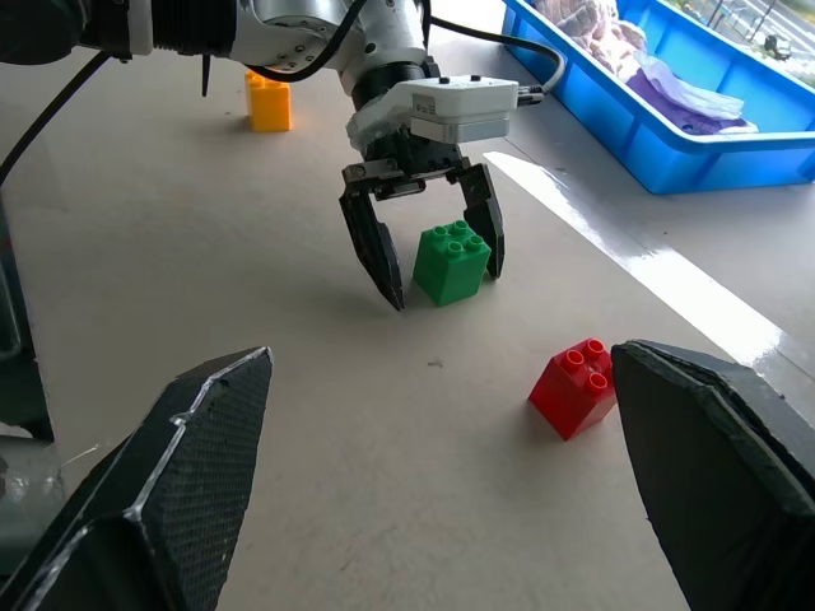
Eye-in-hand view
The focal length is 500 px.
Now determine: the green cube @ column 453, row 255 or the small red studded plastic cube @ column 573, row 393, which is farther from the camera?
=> The green cube.
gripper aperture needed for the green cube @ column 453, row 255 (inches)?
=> 2.0 inches.
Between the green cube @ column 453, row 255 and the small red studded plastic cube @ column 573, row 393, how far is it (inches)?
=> 3.9 inches.
